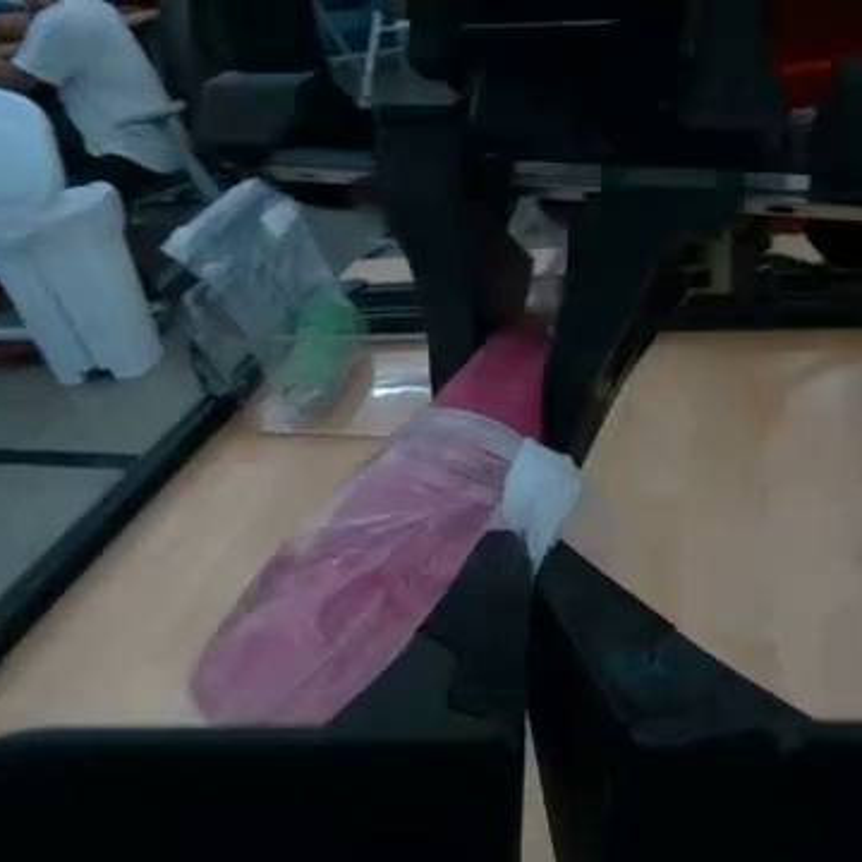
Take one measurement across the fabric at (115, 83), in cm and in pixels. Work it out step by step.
Physical size ≈ 31.6 cm
Edges: (72, 121), (146, 57)
Size in pixels = sqrt((146 - 72)^2 + (121 - 57)^2) = 98 px
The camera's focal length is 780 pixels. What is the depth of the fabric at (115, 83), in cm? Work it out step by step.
Depth = focal length * physical size / size in pixels = 780 * 31.6 / 98 = 251.5 cm
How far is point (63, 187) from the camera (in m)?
2.249
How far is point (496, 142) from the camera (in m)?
0.175
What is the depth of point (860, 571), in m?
0.361
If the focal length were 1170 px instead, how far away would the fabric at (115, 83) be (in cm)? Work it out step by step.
Depth = focal length * physical size / size in pixels = 1170 * 31.6 / 98 = 377.3 cm
